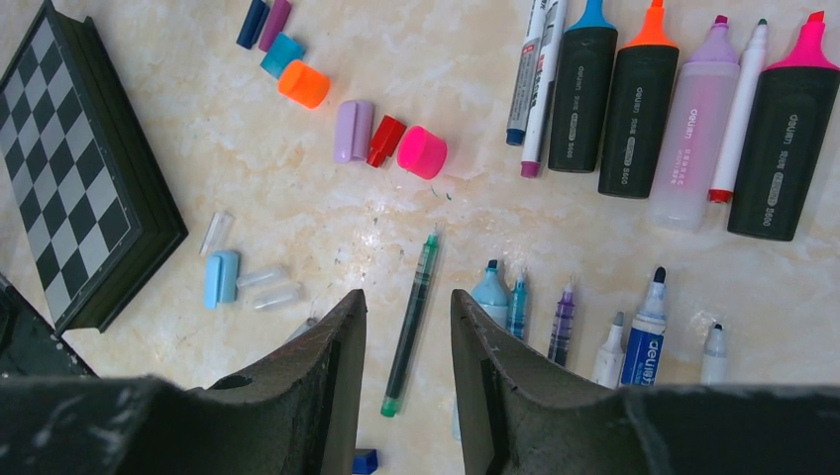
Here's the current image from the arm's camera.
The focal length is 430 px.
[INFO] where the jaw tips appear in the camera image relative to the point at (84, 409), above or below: above
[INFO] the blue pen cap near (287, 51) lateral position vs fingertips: 0.09 metres left
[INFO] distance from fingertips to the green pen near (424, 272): 0.11 metres
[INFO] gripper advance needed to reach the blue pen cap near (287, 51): 0.23 metres
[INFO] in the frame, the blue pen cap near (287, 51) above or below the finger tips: above
